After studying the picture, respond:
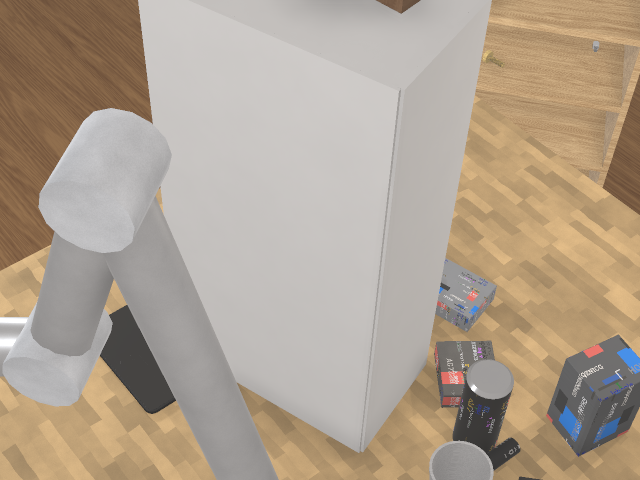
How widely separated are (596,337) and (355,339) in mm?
429

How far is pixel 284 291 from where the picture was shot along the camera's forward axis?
110.8cm

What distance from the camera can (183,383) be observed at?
0.711 m

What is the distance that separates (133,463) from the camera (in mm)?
1223

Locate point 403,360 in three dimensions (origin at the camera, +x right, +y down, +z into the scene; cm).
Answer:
(9.8, 14.1, 121.7)

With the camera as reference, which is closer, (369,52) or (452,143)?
(369,52)

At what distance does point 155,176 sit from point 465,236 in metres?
0.924

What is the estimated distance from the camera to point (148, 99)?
2.776 meters

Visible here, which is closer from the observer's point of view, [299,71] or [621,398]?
[299,71]

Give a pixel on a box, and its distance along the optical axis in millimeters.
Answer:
[463, 296], 1367 millimeters

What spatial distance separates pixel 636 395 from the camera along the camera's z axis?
119.8 cm

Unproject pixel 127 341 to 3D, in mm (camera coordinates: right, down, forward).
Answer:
(-246, 130, 1330)

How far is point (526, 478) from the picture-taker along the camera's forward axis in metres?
1.209

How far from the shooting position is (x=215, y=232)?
1111mm

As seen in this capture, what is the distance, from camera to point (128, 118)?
60.5cm

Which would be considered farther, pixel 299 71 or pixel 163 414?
pixel 163 414

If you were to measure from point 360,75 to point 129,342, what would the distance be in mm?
620

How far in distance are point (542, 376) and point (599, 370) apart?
0.147m
